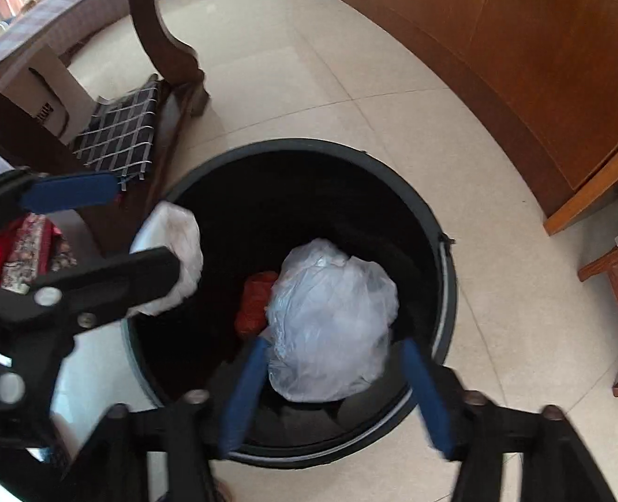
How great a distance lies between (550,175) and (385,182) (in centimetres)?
45.1

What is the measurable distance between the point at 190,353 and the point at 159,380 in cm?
7.7

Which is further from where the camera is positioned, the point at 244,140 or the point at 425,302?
the point at 244,140

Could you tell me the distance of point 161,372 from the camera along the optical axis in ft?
0.60

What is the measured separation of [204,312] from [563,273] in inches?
24.27

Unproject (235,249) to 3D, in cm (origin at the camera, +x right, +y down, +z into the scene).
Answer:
(-8.6, -0.2, 32.9)

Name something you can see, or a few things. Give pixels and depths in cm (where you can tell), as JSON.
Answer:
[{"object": "bin", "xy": [312, 143], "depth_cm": 22.5}, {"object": "clear plastic bag", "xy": [331, 322]}]

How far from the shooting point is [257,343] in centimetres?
10.4

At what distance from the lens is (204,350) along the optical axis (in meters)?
0.27

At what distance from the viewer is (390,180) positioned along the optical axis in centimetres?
20.6

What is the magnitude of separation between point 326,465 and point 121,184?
1.829ft

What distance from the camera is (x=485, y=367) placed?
35.5cm

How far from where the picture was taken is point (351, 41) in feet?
2.37

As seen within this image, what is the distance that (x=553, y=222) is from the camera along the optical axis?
1.330 ft

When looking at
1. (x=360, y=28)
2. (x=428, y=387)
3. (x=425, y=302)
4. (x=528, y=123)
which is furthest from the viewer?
(x=360, y=28)

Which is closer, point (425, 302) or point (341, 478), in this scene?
point (425, 302)

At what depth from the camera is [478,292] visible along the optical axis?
1.321ft

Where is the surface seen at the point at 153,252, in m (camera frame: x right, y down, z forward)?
(-0.053, 0.000, 0.087)
